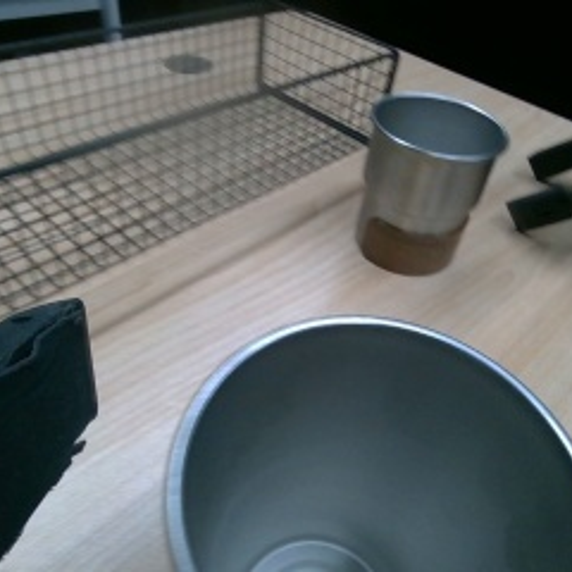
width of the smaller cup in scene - 66 mm
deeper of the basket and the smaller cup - the basket
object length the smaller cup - 110 mm
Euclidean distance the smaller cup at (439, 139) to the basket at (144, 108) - 253 mm
